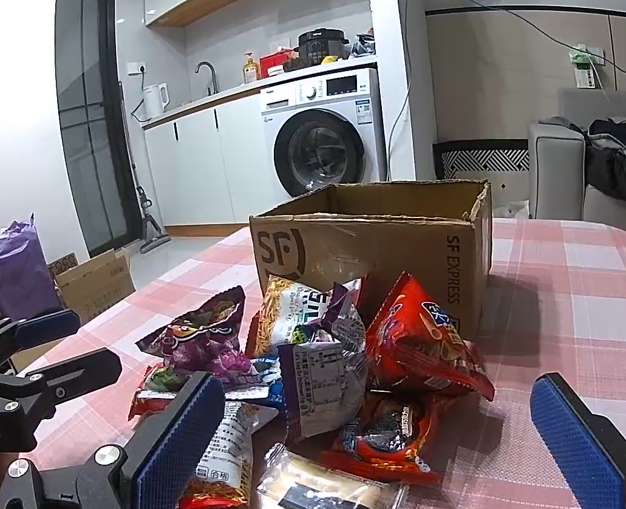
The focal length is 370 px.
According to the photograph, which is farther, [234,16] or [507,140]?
[234,16]

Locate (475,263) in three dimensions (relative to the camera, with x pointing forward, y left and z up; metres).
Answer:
(0.286, -0.133, -0.007)

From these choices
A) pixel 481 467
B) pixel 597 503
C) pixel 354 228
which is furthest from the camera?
pixel 354 228

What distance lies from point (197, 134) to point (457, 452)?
297.4 cm

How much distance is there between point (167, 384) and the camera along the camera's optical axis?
254mm

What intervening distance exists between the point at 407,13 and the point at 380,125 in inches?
28.21

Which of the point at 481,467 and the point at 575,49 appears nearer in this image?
the point at 481,467

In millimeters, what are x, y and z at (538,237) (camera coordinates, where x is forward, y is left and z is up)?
(543, -376, 33)

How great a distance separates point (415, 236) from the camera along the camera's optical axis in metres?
0.30

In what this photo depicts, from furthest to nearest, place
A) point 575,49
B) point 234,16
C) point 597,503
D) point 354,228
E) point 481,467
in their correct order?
point 234,16 → point 575,49 → point 354,228 → point 481,467 → point 597,503

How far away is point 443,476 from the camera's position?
0.20m

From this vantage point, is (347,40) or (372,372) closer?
(372,372)

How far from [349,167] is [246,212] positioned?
42.83 inches

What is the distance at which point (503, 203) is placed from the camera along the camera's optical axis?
2.46 meters

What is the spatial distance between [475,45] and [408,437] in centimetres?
280.6

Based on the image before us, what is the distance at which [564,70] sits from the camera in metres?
1.96

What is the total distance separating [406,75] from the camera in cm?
173.7

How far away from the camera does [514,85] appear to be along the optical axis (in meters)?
2.19

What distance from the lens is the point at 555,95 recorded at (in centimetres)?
206.0

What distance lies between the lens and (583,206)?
4.110ft

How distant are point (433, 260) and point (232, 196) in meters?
2.68

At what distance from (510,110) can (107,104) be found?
10.809 feet

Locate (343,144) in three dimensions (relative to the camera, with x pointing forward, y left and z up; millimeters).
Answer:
(2009, -159, 609)
